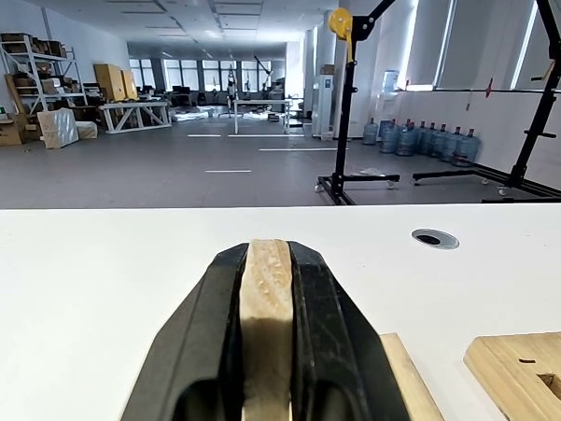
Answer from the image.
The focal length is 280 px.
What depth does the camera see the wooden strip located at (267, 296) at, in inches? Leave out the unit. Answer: 2.6
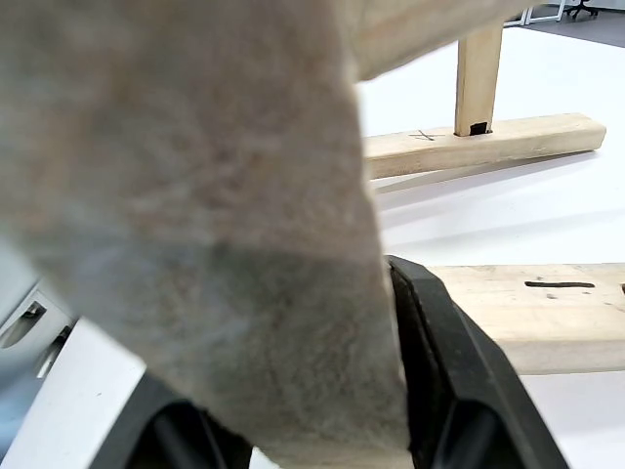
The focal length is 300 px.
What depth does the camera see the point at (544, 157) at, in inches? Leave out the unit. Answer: 9.2
